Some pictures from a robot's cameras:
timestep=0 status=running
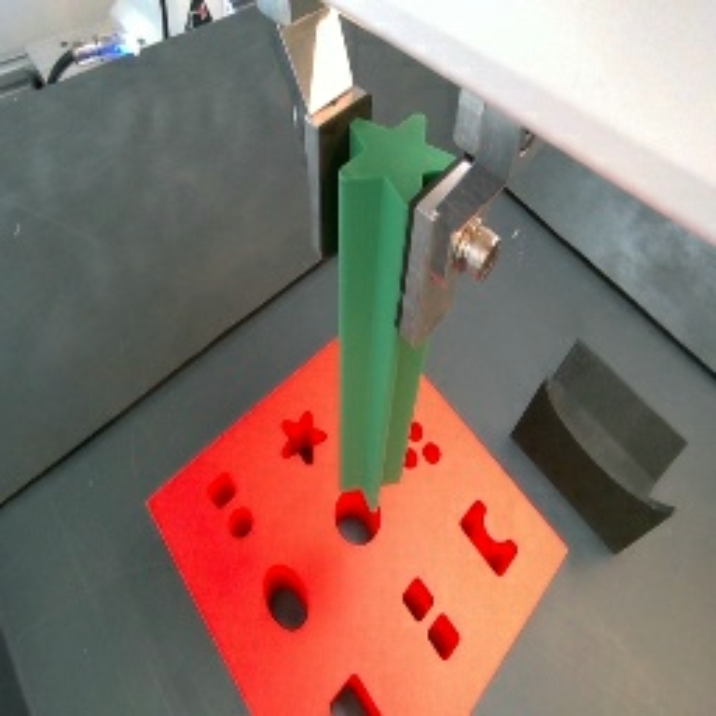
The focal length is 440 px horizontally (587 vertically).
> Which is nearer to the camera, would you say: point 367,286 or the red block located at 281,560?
Point 367,286 is nearer.
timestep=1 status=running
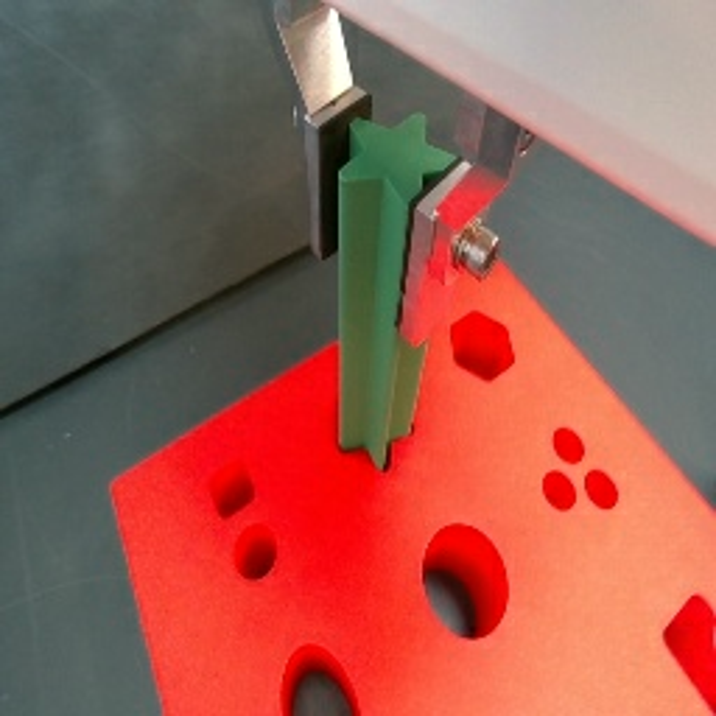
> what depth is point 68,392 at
27.4 cm or so.
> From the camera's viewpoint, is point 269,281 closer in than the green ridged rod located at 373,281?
No.
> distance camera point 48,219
Maybe 25.7 cm.
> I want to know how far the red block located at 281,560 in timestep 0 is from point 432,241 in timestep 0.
Looks like 24.8 cm.
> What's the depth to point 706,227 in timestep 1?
It's 6.1 cm away.
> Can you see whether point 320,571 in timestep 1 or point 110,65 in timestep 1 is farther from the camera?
Point 110,65 in timestep 1 is further away.
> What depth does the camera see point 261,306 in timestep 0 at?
Approximately 47.5 cm.
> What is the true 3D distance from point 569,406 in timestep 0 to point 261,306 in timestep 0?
Straight line: 33.2 cm.
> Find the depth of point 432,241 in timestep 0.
Roughly 11.4 cm.
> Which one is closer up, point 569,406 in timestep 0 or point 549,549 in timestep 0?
Going with point 549,549 in timestep 0.
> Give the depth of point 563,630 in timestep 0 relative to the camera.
It's about 35.7 cm away.
